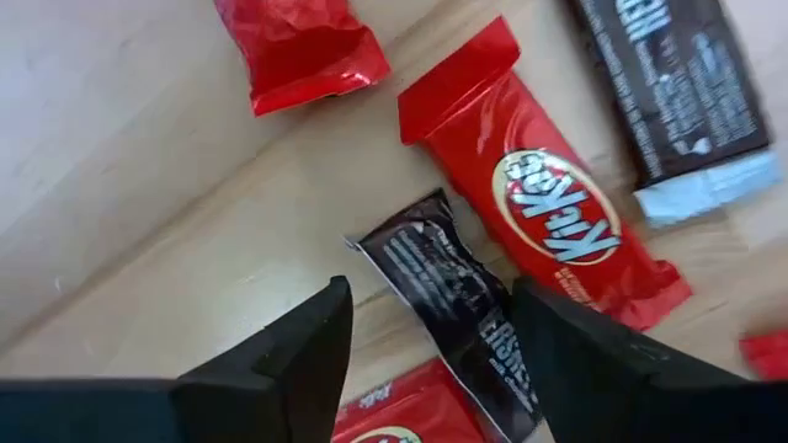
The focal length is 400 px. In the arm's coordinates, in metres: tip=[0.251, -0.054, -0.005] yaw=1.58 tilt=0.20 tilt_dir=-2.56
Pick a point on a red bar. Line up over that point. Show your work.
Red bar: pixel (541, 222)
Going straight down, the gripper lands at: (434, 293)
Gap right in the image ≈ 0.027 m
Gap up in the image ≈ 0.021 m
Image right, in the arm's axes = (cos(yaw), sin(yaw)) = (cos(1.58), sin(1.58)) = (-0.009, 1.000)
Image up, in the arm's axes = (-sin(yaw), cos(yaw)) = (-1.000, -0.009)
Move = gap right · image right + gap up · image up = 0.027 · (-0.009, 1.000) + 0.021 · (-1.000, -0.009) = (-0.021, 0.027) m
New position = tip + move = (0.251, -0.054) + (-0.021, 0.027) = (0.230, -0.027) m
Length of the move = √((-0.021)² + 0.027²) = 0.034 m
Lined up to begin with (within 0.02 m)? 0.034 ≥ 0.02, so no
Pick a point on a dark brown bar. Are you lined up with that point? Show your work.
Dark brown bar: pixel (462, 307)
Going straight down, the gripper lands at: (434, 293)
Gap right in the image ≈ 0.008 m
Gap up in the image ≈ -0.004 m
Image right, in the arm's axes = (cos(yaw), sin(yaw)) = (cos(1.58), sin(1.58)) = (-0.009, 1.000)
Image up, in the arm's axes = (-sin(yaw), cos(yaw)) = (-1.000, -0.009)
Move = gap right · image right + gap up · image up = 0.008 · (-0.009, 1.000) + (-0.004) · (-1.000, -0.009) = (0.004, 0.008) m
New position = tip + move = (0.251, -0.054) + (0.004, 0.008) = (0.255, -0.046) m
Length of the move = √(0.004² + 0.008²) = 0.009 m
Lined up (within 0.02 m)? 0.009 < 0.02, so yes
